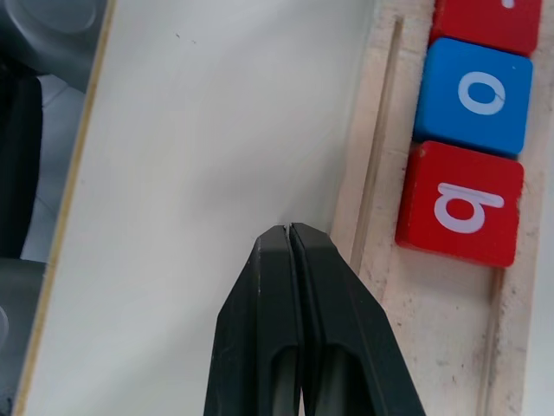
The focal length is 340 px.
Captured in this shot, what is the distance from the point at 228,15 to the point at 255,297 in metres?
0.099

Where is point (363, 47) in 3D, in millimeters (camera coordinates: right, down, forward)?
(31, -54, 113)

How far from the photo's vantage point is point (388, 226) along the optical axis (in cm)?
10.0

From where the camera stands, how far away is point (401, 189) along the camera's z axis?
100mm

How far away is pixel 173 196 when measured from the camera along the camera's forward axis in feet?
0.358

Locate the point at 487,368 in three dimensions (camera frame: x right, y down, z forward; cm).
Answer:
(6.2, 4.6, 9.8)

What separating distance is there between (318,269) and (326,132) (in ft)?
0.184

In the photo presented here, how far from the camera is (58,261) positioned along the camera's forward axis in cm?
10.4

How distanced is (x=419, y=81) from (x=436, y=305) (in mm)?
68

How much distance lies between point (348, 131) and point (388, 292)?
0.051 meters

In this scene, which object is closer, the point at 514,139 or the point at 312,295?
the point at 312,295

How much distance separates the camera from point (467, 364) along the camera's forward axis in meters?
0.099

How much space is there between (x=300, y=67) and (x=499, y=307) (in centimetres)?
9.6

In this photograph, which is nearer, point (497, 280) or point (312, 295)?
point (312, 295)

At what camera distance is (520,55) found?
0.102 metres

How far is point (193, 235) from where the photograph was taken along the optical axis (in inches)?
4.24

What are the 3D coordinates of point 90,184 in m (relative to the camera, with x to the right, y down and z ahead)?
(-0.058, -0.008, 0.108)

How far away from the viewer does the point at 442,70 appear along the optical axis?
0.331 ft

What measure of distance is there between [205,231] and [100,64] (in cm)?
6.6

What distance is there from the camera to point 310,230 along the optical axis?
9.3 cm
